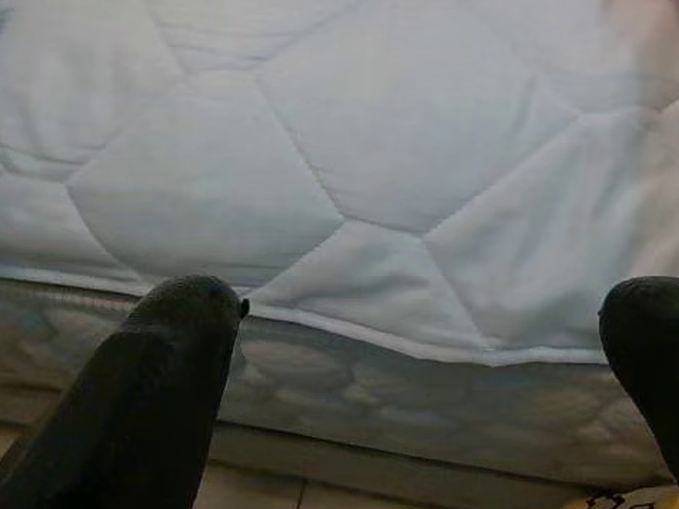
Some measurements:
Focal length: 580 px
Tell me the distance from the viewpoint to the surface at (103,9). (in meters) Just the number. 0.332
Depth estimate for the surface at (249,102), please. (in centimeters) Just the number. 28.0
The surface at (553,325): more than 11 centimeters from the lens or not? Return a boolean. true
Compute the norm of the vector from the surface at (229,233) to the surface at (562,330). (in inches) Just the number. 6.2
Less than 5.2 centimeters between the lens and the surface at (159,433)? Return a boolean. false
